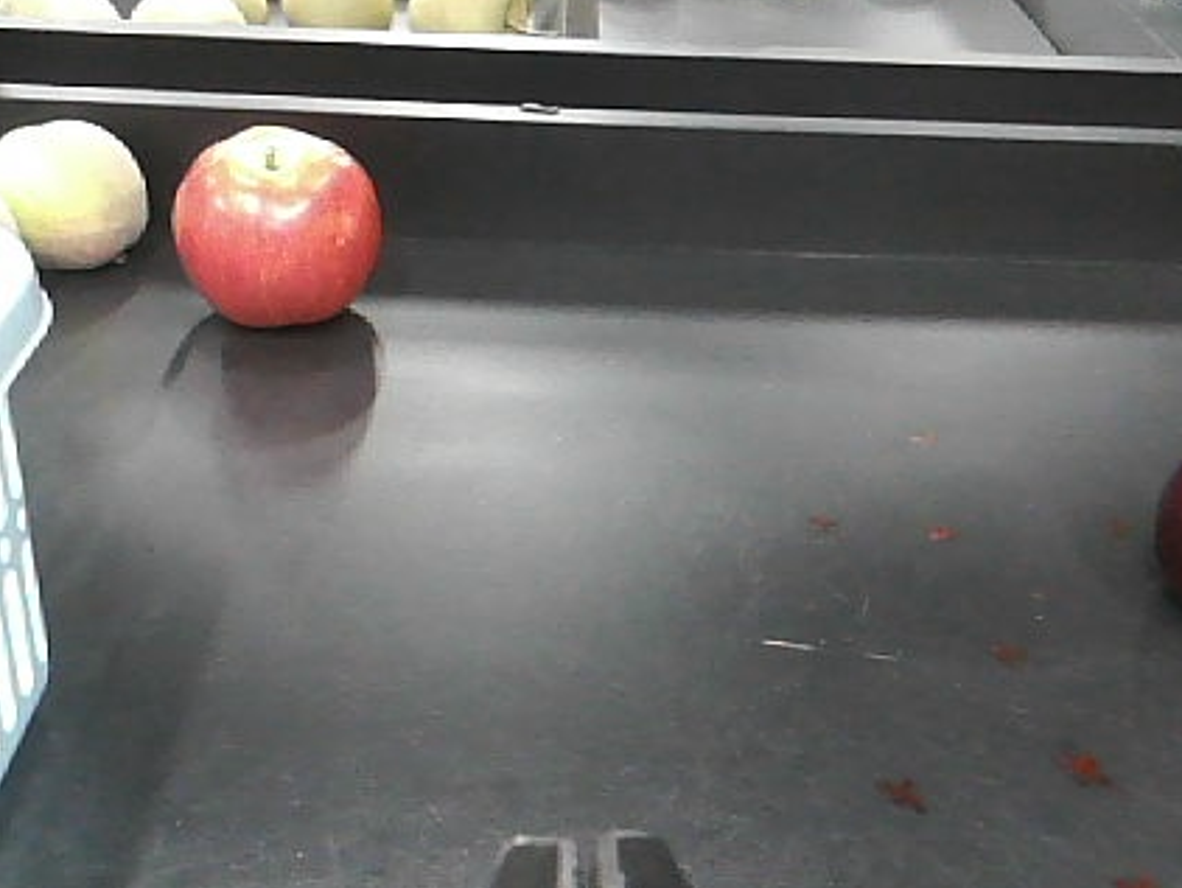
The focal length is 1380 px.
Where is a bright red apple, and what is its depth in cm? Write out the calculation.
Position in the image: (278, 211)
Edge pixels: (172, 226), (382, 226)
Apparent size = 382 - 172 = 210 px
Physical size ~ 10.0 cm
Distance = focal length * physical size / apparent size = 1380 * 10.0 / 210 = 65.7 cm
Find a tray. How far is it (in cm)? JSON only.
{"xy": [665, 511], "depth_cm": 58.4}
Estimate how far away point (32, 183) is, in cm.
69.9
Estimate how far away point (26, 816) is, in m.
0.429
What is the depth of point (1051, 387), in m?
0.684
